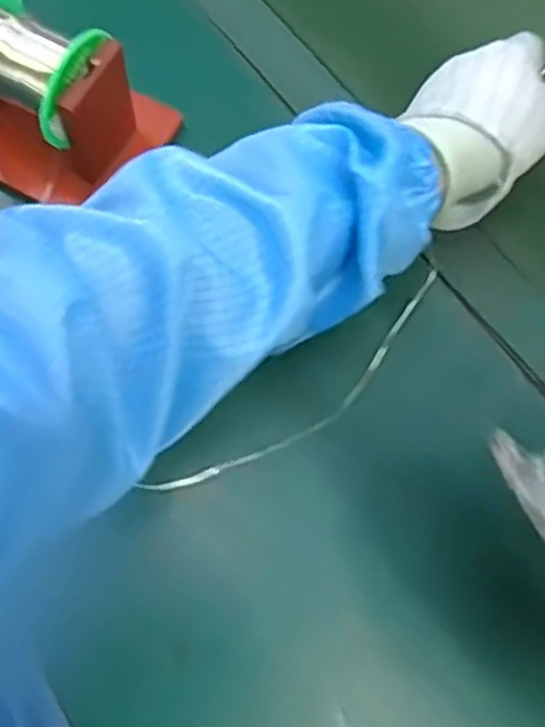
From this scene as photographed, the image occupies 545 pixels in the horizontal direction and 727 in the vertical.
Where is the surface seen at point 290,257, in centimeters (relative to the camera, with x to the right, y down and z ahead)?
(0.7, -4.6, 29.9)

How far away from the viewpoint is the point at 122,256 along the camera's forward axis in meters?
0.271

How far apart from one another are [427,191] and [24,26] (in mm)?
231

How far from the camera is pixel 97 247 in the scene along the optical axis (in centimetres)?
27.1

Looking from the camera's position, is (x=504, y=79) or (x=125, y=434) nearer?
(x=125, y=434)

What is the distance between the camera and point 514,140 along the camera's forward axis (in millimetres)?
364

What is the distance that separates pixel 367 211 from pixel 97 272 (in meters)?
0.123

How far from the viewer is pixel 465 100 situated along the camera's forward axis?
1.197 feet

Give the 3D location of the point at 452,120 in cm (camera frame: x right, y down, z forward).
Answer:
(9.1, -12.4, 35.5)

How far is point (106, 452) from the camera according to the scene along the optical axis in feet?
0.938

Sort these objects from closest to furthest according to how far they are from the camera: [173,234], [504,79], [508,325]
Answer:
[173,234]
[504,79]
[508,325]

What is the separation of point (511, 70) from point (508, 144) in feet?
0.149

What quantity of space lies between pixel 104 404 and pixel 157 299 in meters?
0.046

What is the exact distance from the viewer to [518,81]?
0.367 m

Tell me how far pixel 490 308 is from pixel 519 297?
0.020 meters

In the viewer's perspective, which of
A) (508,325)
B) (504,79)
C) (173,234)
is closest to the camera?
(173,234)

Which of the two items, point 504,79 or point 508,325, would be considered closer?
point 504,79

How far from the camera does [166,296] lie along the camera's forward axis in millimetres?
275

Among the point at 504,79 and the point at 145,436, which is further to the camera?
the point at 504,79

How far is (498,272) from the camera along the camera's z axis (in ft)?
1.646

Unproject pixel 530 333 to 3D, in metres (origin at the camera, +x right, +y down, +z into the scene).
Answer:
(0.170, -0.022, 0.490)

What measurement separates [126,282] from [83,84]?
0.143m

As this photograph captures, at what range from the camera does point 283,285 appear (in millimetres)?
301
